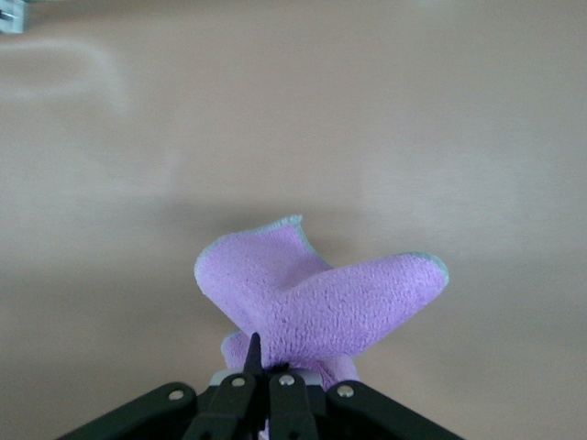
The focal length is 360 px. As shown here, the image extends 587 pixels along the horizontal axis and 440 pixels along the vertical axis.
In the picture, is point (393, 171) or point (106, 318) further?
point (106, 318)

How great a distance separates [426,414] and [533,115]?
12.14 inches

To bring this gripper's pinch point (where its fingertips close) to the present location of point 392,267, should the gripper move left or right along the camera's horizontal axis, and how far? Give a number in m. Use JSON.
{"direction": "right", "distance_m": 0.052}

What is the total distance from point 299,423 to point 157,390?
5.0 centimetres

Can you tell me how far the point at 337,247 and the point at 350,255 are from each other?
0.02 metres

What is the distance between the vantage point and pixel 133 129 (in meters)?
0.40

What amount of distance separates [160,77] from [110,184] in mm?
133

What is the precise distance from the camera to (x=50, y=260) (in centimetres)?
41.8

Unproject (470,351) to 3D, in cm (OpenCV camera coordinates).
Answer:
(17.0, 12.7, 34.3)

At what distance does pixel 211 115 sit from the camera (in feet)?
1.25

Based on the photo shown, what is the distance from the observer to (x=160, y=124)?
39.1 centimetres

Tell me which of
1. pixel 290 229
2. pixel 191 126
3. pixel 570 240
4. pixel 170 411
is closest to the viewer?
pixel 170 411

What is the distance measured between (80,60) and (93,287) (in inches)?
10.35

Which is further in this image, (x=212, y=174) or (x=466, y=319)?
(x=212, y=174)

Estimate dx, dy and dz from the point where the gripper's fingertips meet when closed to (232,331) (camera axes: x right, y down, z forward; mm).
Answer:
(-57, 59, 218)

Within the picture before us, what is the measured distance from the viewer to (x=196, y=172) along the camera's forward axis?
385 millimetres

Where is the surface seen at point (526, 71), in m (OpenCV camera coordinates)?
(0.215, -0.141, 0.329)

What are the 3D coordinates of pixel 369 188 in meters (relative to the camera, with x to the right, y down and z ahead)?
(0.074, -0.033, 0.357)

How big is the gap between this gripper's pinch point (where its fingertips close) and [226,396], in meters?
0.06

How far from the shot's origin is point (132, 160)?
0.40 m

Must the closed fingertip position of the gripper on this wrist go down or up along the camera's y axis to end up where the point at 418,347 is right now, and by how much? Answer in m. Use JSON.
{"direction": "down", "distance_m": 0.066}

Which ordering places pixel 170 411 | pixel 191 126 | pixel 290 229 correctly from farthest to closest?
pixel 191 126 > pixel 290 229 > pixel 170 411

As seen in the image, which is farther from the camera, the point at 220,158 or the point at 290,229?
the point at 220,158

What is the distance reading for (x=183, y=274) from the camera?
39.1cm

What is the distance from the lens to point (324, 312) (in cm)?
14.0

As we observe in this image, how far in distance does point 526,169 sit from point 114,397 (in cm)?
50.5

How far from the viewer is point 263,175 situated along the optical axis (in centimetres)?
37.3
